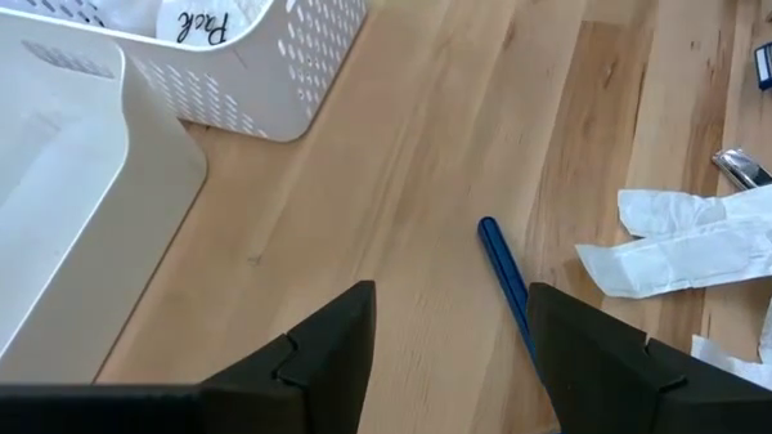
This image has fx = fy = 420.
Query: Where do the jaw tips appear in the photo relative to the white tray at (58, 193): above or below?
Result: Below
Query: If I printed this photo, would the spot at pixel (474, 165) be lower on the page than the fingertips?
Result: No
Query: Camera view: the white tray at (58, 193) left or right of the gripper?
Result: Left
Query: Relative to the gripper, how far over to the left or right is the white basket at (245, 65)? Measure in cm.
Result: 8.8 centimetres to the left
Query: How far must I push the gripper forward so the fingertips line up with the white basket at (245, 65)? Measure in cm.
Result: 10.7 centimetres
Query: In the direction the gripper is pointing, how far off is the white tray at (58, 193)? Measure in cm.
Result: 15.6 centimetres
